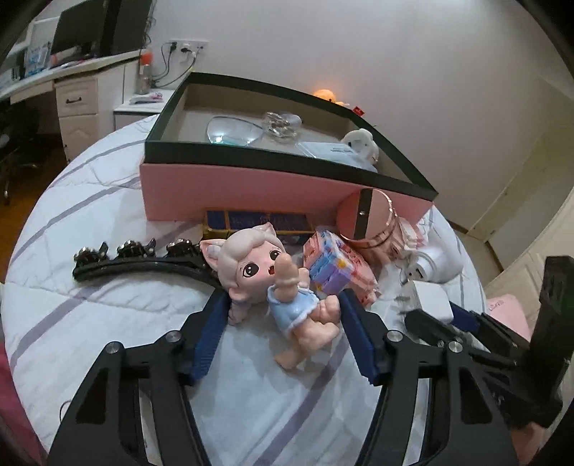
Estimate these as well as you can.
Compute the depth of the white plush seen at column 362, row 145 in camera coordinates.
~0.248 m.

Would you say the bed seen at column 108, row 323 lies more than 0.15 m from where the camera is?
No.

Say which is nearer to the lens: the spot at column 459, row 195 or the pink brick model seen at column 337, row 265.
The pink brick model seen at column 337, row 265.

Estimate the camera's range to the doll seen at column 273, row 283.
~0.101 m.

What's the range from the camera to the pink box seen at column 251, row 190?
~0.139 m.

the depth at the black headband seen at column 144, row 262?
~0.105 m.

